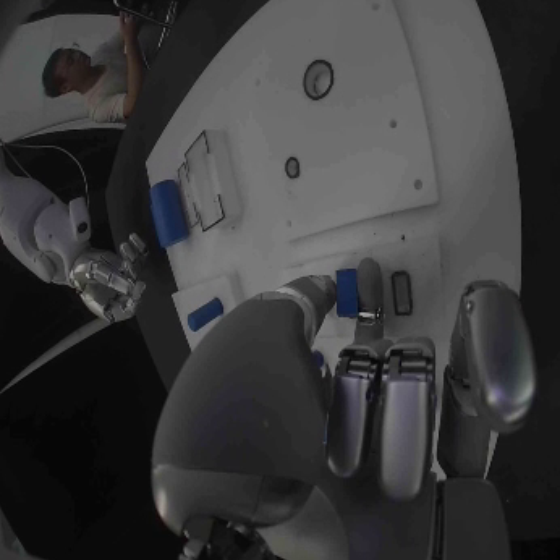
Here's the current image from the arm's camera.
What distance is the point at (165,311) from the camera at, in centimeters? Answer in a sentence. From the lens, the point at (165,311) is about 39.5 cm away.
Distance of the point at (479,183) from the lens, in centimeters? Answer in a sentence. The z-distance from the camera to the point at (479,183) is 8.6 cm.
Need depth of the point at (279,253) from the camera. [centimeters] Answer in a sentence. Along the camera's viewing axis, the point at (279,253) is 18.7 cm out.
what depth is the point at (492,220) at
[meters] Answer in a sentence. From the lens, the point at (492,220) is about 0.085 m away.
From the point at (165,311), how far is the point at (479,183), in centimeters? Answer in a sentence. Measured point to point, the point at (165,311) and the point at (479,183) are 45.8 cm apart.
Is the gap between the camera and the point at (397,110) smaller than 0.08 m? No
